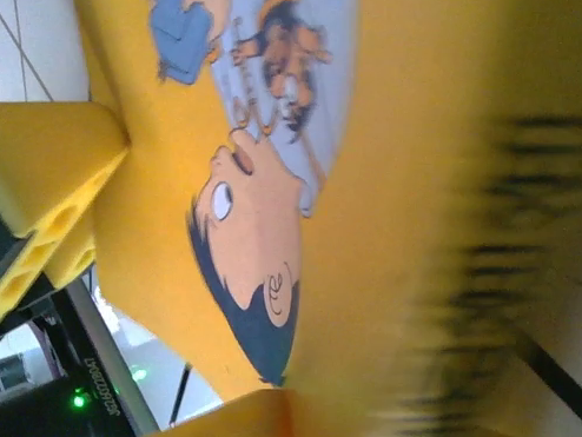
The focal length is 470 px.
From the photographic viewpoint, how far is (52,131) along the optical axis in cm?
11.9

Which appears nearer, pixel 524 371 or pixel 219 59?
pixel 524 371

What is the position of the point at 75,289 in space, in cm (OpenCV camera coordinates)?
(-14.0, 4.6, 30.5)

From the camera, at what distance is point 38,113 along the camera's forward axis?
0.387ft

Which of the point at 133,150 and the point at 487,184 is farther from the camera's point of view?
the point at 133,150

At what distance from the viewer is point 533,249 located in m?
0.061

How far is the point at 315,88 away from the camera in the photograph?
0.072 metres

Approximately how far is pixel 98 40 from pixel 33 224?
5.5 centimetres

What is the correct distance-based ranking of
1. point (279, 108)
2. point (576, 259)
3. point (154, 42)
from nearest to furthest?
point (576, 259) < point (279, 108) < point (154, 42)

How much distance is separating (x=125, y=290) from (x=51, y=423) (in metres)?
0.173

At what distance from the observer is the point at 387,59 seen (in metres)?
0.063

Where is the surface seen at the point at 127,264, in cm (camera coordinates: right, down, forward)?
(-5.2, 1.5, 15.0)

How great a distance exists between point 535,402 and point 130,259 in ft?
0.396

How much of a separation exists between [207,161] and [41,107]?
0.164 ft

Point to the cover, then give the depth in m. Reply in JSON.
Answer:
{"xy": [403, 131], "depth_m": 0.064}

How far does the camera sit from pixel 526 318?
64mm

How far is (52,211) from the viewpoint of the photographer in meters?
0.113

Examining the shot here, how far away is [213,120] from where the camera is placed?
0.097 m
